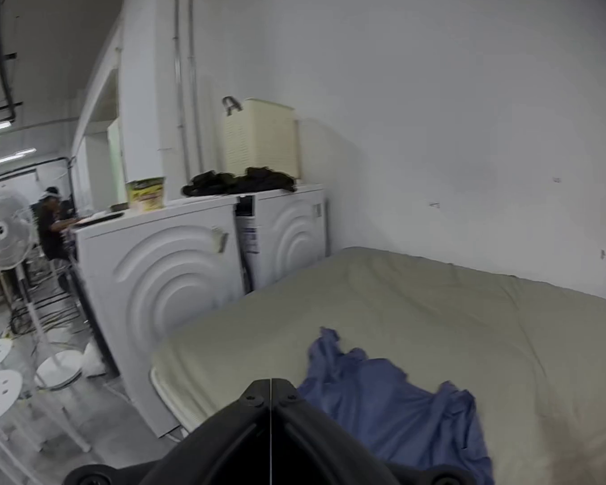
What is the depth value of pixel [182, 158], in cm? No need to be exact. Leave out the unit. 159
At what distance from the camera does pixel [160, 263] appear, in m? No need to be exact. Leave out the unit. 0.68
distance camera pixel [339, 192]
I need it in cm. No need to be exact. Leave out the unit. 153
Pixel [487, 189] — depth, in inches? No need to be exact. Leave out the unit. 41
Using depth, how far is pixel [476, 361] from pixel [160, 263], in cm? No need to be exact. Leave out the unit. 89
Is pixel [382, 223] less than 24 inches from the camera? no
